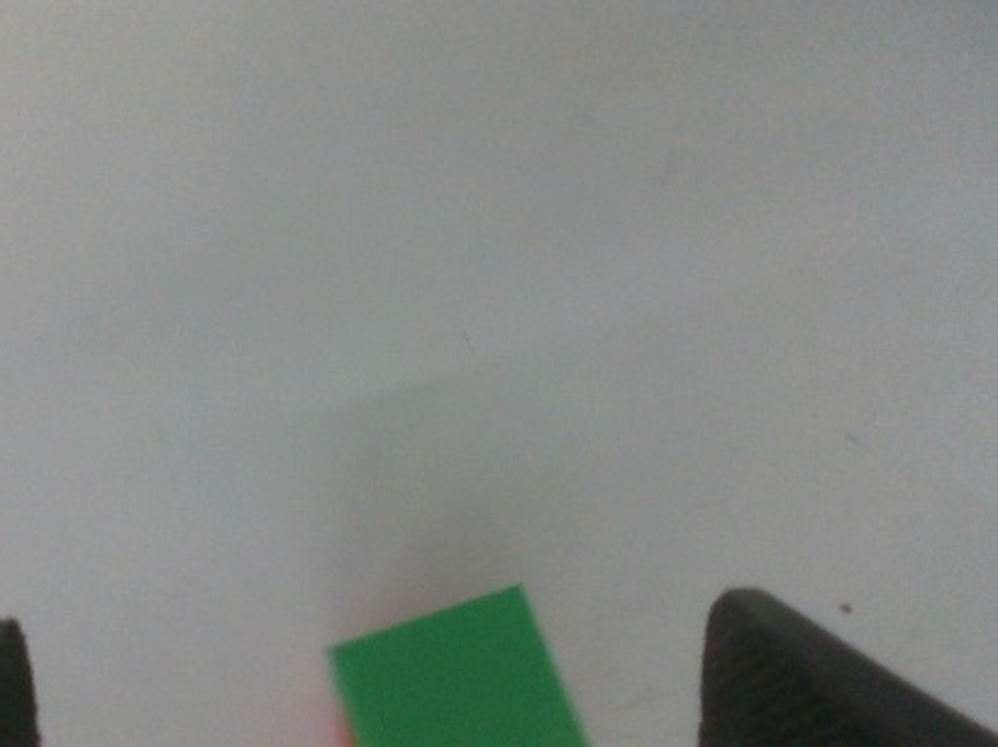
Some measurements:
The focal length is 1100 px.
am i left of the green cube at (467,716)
yes

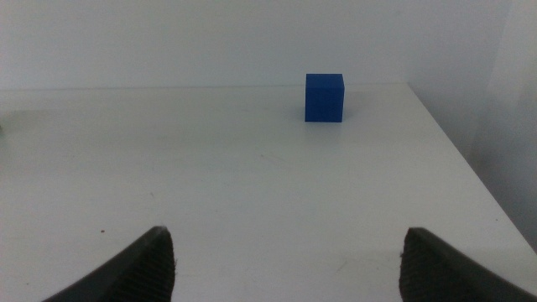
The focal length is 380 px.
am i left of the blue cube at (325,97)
yes

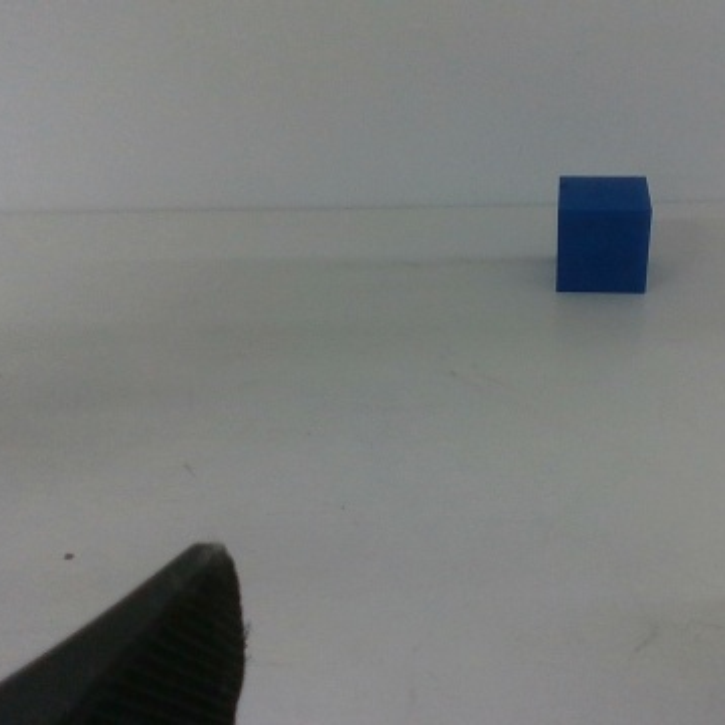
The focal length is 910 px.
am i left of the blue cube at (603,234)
yes

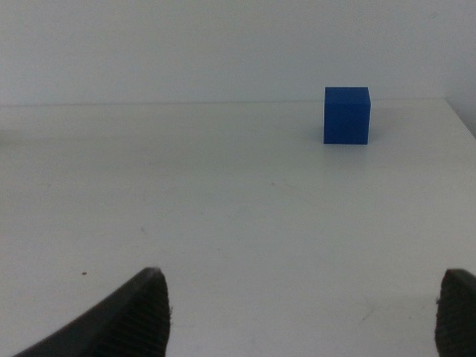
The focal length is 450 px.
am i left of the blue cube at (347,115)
yes

